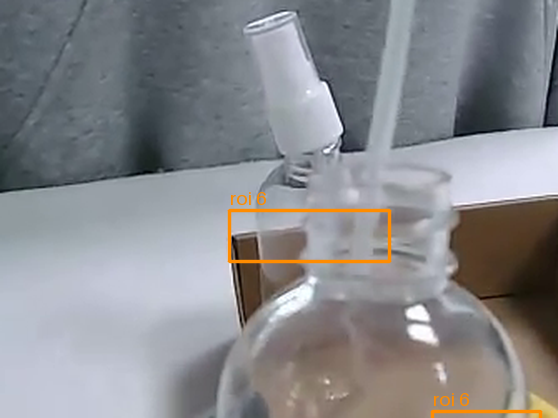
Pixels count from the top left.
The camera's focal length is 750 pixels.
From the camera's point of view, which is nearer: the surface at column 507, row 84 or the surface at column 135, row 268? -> surface at column 135, row 268
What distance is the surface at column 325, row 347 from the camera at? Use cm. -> 9.5
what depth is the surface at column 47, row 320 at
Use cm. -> 37.2
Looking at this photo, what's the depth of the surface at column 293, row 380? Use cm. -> 9.6
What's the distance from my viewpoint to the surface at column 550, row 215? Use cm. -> 33.9
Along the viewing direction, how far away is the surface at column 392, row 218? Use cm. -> 8.8
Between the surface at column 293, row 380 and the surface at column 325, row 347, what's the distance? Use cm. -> 0.6
